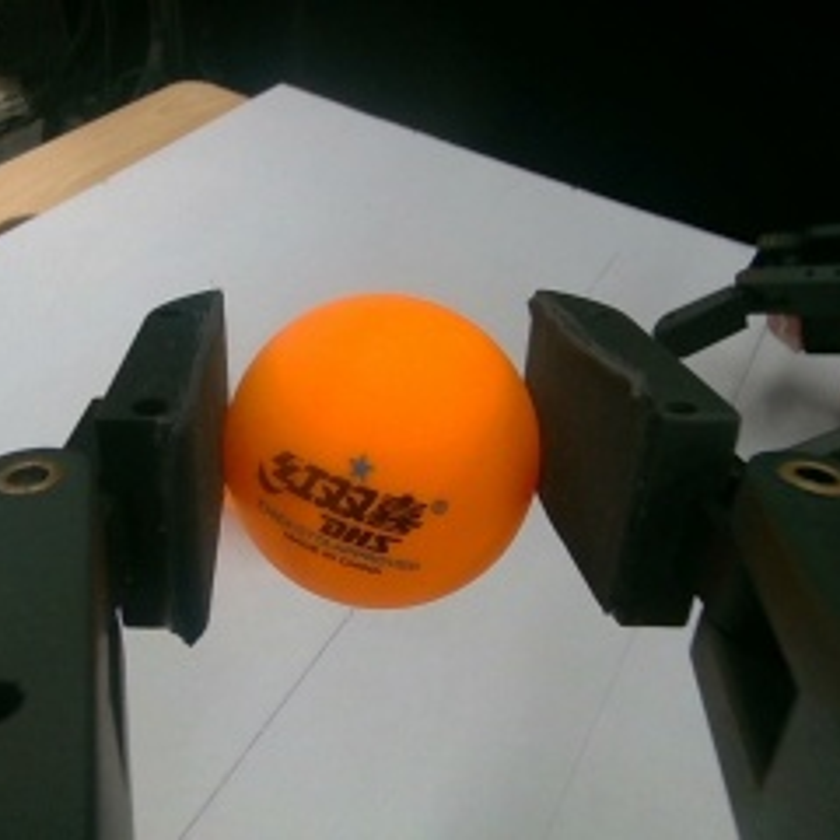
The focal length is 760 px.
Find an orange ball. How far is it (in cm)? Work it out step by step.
Position in the image: (383, 453)
Edges: (381, 295), (381, 607)
Apparent size = 607 - 295 = 312 px
Physical size ≈ 4.4 cm
Depth = focal length * physical size / apparent size = 760 * 4.4 / 312 = 10.7 cm
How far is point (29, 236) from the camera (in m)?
0.449
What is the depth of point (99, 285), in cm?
42.0
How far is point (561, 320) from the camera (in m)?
0.105
